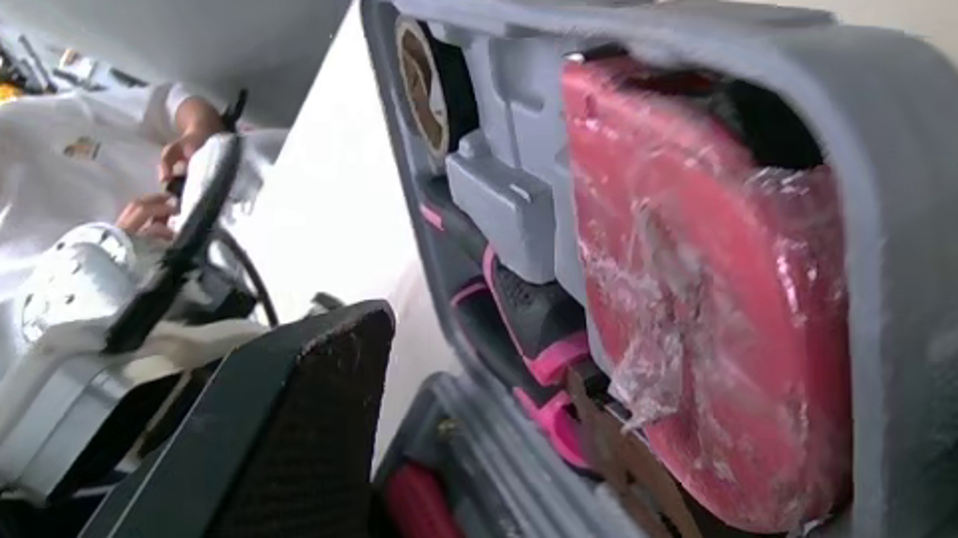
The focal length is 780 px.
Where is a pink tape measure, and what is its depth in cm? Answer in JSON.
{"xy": [716, 300], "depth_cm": 7.8}
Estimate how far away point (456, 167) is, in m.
0.18
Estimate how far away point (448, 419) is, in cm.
25.9
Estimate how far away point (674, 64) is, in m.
0.08
